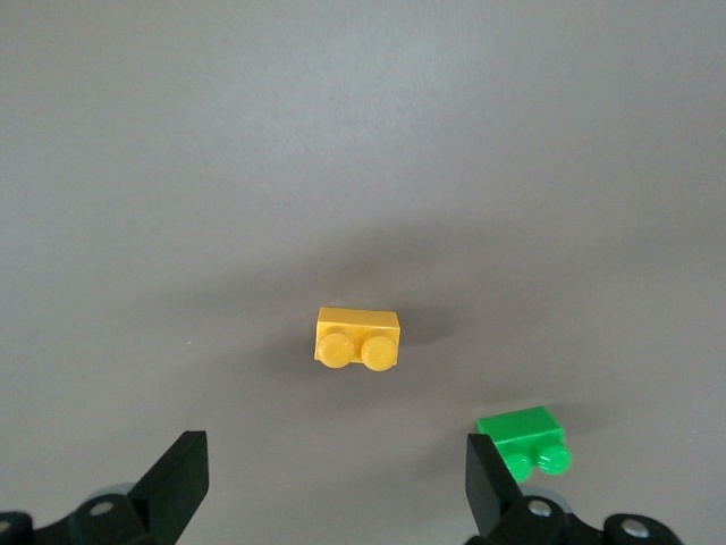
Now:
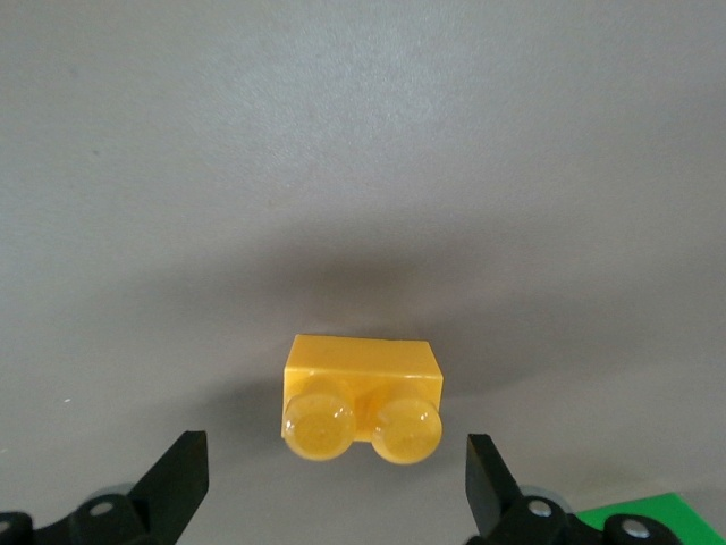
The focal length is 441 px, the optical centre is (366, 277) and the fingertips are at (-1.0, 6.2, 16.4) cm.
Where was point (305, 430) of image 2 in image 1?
[329, 352]
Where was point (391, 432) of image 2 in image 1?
[372, 353]
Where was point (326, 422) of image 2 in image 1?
[339, 348]
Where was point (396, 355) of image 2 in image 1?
[376, 318]
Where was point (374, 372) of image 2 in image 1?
[364, 325]
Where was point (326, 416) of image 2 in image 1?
[339, 345]
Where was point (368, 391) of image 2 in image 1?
[361, 334]
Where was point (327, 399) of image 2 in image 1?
[340, 336]
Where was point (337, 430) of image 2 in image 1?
[345, 352]
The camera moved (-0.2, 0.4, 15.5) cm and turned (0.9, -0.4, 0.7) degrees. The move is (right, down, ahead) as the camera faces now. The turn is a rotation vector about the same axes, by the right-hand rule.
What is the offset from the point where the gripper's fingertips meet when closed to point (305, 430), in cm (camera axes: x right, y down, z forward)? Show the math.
Same point in image 1: (329, 352)
Lens distortion: small
Without the rotation = (329, 352) rotated by (-0.9, 0.4, -0.7) degrees = (333, 360)
Shift in y = 360 − 430 = -70 px
Pixels from centre = 360 − 277 = 83 px
Depth = (focal length × move down − pixels from centre × move ahead) ÷ shift = (441 × 0.4 − 83 × 15.5) ÷ (-70) = (176.4 − 1286.5) ÷ (-70) = -1110.1 ÷ (-70) = 15.9 cm
Right of the camera = (x − centre x) × depth ÷ focal length = (305 − 366) × 15.9 ÷ 441 = -2.2 cm
Down from the camera = (y − centre y) × depth ÷ focal length = (430 − 277) × 15.9 ÷ 441 = 5.5 cm
From the fingertips = (right, down, depth) − fingertips = (-2.2, 5.5, 15.9) − (-1.0, 6.2, 16.4) = (-1.2, -0.7, -0.5) cm
Between the fingers? yes
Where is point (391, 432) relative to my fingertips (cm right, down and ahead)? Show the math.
Same point in image 1: (372, 353)
Lens distortion: small
Without the rotation = (372, 353) rotated by (-0.9, 0.4, -0.7) degrees = (376, 360)
Shift in y = 360 − 432 = -72 px
Pixels from centre = 360 − 277 = 83 px
Depth = (focal length × move down − pixels from centre × move ahead) ÷ shift = (441 × 0.4 − 83 × 15.5) ÷ (-72) = (176.4 − 1286.5) ÷ (-72) = -1110.1 ÷ (-72) = 15.4 cm
Right of the camera = (x − centre x) × depth ÷ focal length = (391 − 366) × 15.4 ÷ 441 = 0.9 cm
Down from the camera = (y − centre y) × depth ÷ focal length = (432 − 277) × 15.4 ÷ 441 = 5.4 cm
From the fingertips = (right, down, depth) − fingertips = (0.9, 5.4, 15.4) − (-1.0, 6.2, 16.4) = (1.9, -0.8, -1.0) cm
Between the fingers? yes
